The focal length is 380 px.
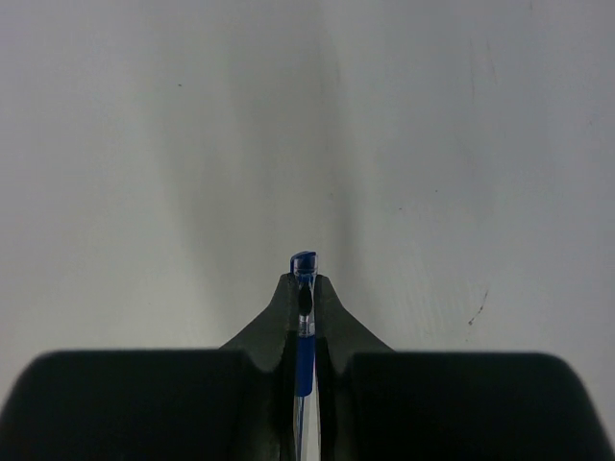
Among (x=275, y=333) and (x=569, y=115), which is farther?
(x=569, y=115)

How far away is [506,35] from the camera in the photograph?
0.211 m

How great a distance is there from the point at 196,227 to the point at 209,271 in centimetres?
2.7

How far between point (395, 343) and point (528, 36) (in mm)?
195

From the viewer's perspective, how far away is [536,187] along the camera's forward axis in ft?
0.726

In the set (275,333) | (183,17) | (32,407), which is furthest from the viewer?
(183,17)

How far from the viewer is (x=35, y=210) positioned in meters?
0.218

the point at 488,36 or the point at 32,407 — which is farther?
the point at 488,36

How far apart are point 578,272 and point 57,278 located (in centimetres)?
31.5

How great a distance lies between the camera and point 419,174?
0.219 meters

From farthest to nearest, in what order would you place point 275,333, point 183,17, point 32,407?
point 183,17
point 275,333
point 32,407

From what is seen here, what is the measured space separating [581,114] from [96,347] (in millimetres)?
321

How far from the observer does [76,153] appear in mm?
215

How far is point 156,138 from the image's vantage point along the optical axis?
21.5 cm

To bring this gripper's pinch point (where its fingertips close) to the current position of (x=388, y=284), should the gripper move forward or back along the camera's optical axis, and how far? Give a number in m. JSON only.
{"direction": "forward", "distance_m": 0.077}

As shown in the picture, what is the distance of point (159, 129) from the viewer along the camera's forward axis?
8.43 inches

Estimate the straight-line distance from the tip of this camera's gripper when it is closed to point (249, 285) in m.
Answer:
0.084

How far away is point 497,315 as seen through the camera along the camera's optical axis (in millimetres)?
230

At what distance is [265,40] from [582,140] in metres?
0.193

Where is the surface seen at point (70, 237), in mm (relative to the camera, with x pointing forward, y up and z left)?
(220, -2, 142)

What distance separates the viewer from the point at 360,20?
209 mm

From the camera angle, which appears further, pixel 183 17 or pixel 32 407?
pixel 183 17

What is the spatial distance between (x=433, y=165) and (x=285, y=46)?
0.108 m

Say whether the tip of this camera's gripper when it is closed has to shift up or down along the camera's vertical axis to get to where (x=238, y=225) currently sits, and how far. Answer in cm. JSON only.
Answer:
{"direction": "up", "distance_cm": 2.5}

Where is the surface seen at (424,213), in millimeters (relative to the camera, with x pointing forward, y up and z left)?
(222, 12, -67)

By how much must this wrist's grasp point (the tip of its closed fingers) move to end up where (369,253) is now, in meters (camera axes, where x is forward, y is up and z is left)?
(0.075, 0.008, -0.036)

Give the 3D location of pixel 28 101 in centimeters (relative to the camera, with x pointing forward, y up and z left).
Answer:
(21.1, 7.6, 16.1)
